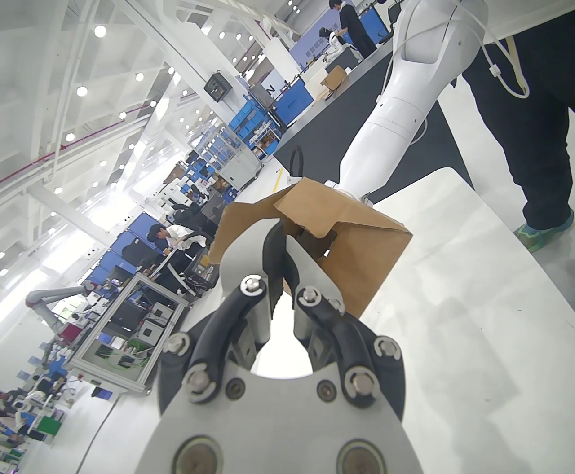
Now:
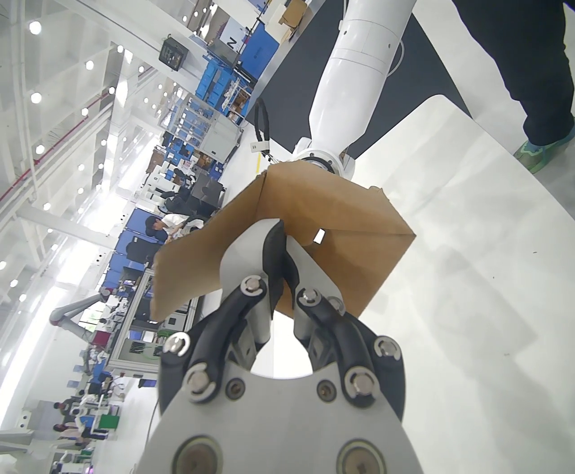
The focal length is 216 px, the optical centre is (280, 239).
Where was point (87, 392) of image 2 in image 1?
[36, 388]
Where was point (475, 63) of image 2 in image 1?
[485, 148]
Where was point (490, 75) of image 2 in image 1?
[498, 160]
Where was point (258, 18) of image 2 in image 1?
[299, 75]
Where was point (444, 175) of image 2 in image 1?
[447, 234]
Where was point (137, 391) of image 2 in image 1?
[88, 400]
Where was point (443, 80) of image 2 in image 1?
[454, 157]
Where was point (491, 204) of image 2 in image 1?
[486, 264]
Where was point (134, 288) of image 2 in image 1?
[119, 289]
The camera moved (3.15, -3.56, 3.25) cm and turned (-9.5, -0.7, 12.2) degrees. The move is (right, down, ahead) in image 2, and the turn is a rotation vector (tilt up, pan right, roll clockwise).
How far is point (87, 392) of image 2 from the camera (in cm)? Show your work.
Same point in image 1: (36, 388)
Lens distortion: too large to triangulate
Depth by eye ≈ 477.1 cm
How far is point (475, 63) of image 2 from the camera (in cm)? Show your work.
Same point in image 1: (485, 148)
Lens distortion: too large to triangulate
Depth by eye ≈ 109.7 cm
